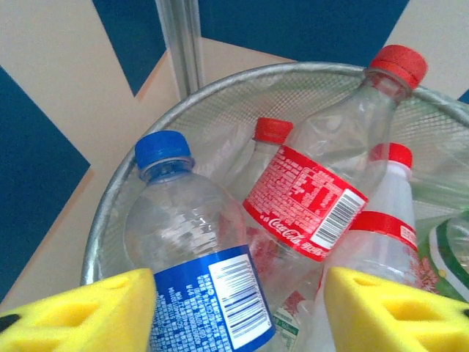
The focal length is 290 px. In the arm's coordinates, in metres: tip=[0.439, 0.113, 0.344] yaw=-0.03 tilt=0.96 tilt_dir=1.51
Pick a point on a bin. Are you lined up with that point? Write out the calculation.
Bin: pixel (220, 86)
Where the gripper would land, going straight down: (236, 294)
Gap right in the picture ≈ -0.010 m
Gap up in the picture ≈ 0.131 m
Picture right, in the arm's axes = (cos(yaw), sin(yaw)) = (cos(-0.03), sin(-0.03)) = (1.000, -0.030)
Picture up, in the arm's axes = (-sin(yaw), cos(yaw)) = (0.030, 1.000)
Move = gap right × picture right + gap up × picture up = -0.010 × (1.000, -0.030) + 0.131 × (0.030, 1.000) = (-0.006, 0.131) m
New position = tip + move = (0.439, 0.113) + (-0.006, 0.131) = (0.433, 0.244) m
Length of the move = √((-0.006)² + 0.131²) = 0.131 m
Lined up (within 0.02 m)? 0.131 ≥ 0.02, so no
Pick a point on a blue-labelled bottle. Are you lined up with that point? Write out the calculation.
Blue-labelled bottle: pixel (198, 271)
Where the gripper would land, going straight down: (236, 294)
Gap right in the picture ≈ -0.016 m
Gap up in the picture ≈ 0.009 m
Picture right, in the arm's axes = (cos(yaw), sin(yaw)) = (cos(-0.03), sin(-0.03)) = (1.000, -0.030)
Picture up, in the arm's axes = (-sin(yaw), cos(yaw)) = (0.030, 1.000)
Move = gap right × picture right + gap up × picture up = -0.016 × (1.000, -0.030) + 0.009 × (0.030, 1.000) = (-0.016, 0.009) m
New position = tip + move = (0.439, 0.113) + (-0.016, 0.009) = (0.423, 0.122) m
Length of the move = √((-0.016)² + 0.009²) = 0.018 m
Lined up (within 0.02 m)? 0.018 < 0.02, so yes
